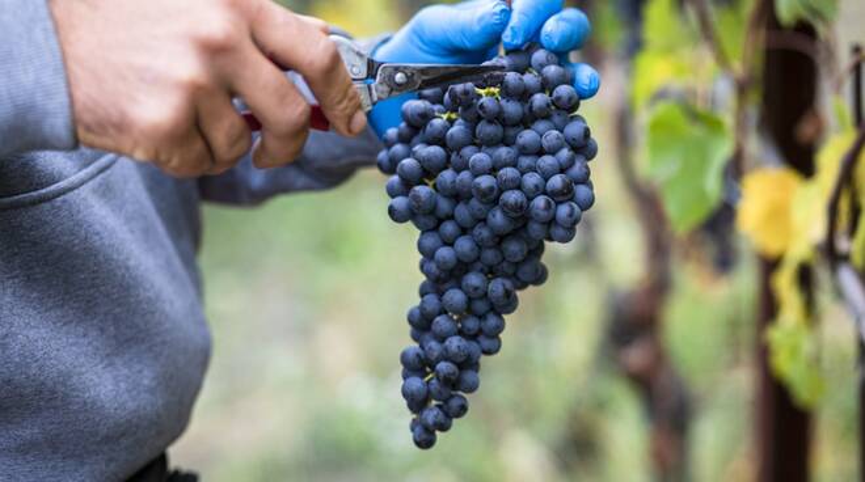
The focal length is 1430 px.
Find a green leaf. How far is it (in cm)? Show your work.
Location: (687, 161)
Endpoints: (682, 105), (692, 228)
Size in pixels = sqrt((692 - 682)^2 + (228 - 105)^2) = 123 px
True size: about 9.1 cm
Distance from the camera = focal length * true size / size in pixels = 1430 * 9.1 / 123 = 105.8 cm
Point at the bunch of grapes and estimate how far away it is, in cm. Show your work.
Location: (484, 216)
Endpoints: (421, 444), (527, 51)
Size in pixels = sqrt((527 - 421)^2 + (444 - 51)^2) = 407 px
True size: about 20.9 cm
Distance from the camera = focal length * true size / size in pixels = 1430 * 20.9 / 407 = 73.4 cm
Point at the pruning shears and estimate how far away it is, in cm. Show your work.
Location: (385, 80)
Endpoints: (244, 111), (503, 67)
Size in pixels = sqrt((503 - 244)^2 + (111 - 67)^2) = 263 px
True size: about 13.6 cm
Distance from the camera = focal length * true size / size in pixels = 1430 * 13.6 / 263 = 73.9 cm
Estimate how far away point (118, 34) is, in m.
0.638
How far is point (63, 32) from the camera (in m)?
0.637
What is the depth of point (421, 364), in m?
0.761
